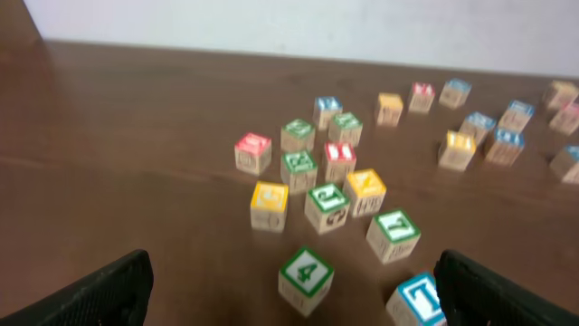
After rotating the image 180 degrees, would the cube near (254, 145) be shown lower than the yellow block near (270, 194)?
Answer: Yes.
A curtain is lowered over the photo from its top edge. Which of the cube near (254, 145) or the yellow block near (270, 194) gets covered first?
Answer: The cube.
